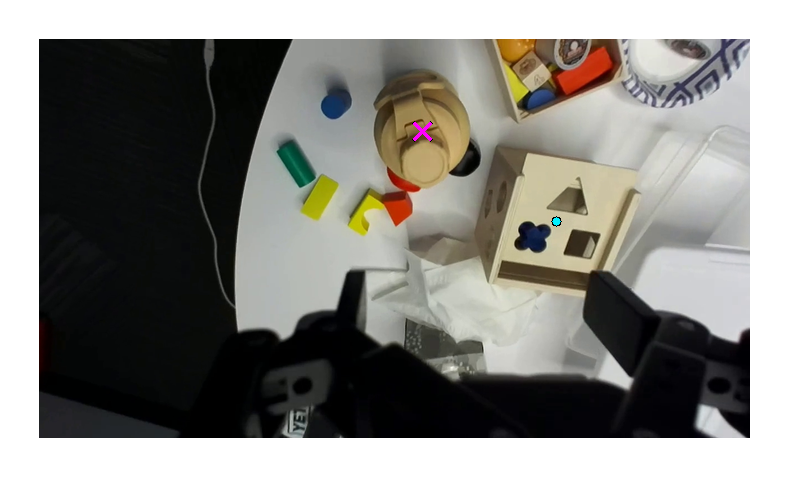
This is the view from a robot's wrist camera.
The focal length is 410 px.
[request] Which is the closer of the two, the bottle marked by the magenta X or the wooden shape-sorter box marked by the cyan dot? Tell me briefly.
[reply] The bottle is closer to the camera.
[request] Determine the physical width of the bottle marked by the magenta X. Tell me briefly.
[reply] Probably around 3.4 inches.
